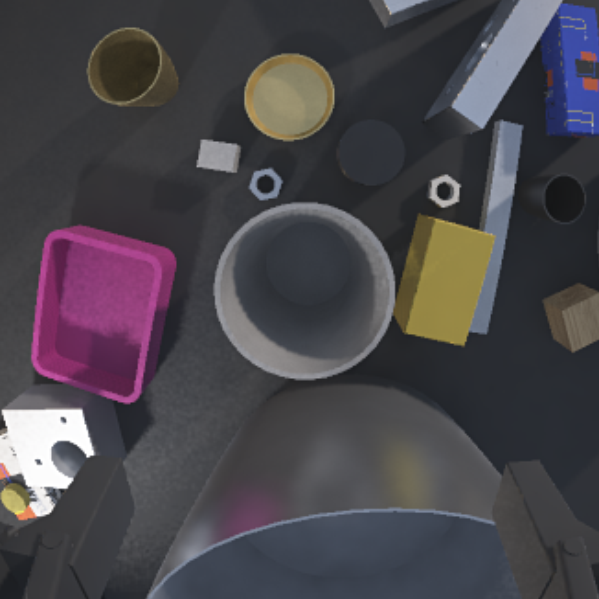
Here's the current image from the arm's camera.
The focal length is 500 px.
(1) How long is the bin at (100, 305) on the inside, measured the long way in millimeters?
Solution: approx. 98 mm
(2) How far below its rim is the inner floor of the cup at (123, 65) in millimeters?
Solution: approx. 62 mm
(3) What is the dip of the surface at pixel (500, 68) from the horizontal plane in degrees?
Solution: approx. 0 deg
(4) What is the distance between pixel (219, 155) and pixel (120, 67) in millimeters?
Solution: approx. 89 mm
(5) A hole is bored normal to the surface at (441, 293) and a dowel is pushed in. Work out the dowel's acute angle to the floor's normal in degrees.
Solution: approx. 0 deg
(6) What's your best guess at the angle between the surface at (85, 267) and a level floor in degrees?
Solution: approx. 0 deg
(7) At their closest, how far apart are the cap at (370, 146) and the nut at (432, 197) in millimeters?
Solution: approx. 25 mm
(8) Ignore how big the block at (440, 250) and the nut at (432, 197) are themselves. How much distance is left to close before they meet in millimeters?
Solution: approx. 8 mm
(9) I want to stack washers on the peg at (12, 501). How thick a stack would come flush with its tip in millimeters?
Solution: approx. 10 mm
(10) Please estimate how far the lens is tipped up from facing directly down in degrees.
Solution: approx. 13 deg
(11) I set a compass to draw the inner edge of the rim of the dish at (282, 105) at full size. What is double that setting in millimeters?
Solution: approx. 56 mm
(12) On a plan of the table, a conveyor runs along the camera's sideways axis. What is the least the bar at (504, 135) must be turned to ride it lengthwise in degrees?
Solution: approx. 83 deg
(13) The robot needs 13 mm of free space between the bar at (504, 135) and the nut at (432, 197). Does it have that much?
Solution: yes
